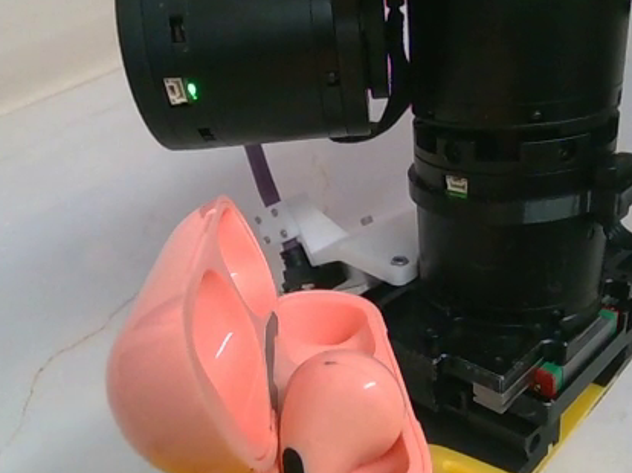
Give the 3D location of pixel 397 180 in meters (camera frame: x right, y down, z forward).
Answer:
(0.055, -0.037, 0.404)

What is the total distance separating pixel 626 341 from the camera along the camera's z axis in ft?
0.610

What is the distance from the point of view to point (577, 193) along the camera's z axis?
0.504ft

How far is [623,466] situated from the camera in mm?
240

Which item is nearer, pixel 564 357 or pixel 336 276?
pixel 564 357

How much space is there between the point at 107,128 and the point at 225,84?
37.8 cm

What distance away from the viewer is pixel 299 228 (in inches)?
9.22

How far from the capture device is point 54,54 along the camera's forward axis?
0.566 m

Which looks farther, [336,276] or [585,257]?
[336,276]

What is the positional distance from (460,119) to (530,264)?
0.044 metres

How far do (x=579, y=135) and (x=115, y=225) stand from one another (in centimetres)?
31.6

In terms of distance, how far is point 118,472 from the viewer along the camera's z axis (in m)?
0.261

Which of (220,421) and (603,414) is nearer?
(220,421)

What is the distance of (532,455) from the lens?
16.9cm

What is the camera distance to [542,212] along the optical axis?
15.4cm

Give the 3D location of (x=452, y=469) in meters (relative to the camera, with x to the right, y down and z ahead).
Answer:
(0.018, 0.030, 0.075)

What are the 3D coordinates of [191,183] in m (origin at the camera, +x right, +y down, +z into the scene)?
(-0.086, -0.036, 0.423)

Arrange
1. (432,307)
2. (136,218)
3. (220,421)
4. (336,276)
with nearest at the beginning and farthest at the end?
(220,421), (432,307), (336,276), (136,218)

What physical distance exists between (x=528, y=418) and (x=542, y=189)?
0.063 m

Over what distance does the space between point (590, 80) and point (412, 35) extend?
4.6 centimetres

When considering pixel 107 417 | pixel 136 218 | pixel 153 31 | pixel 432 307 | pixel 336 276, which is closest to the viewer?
pixel 153 31

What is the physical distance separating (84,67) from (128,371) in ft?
1.950

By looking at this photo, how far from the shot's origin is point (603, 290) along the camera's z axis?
0.186 metres
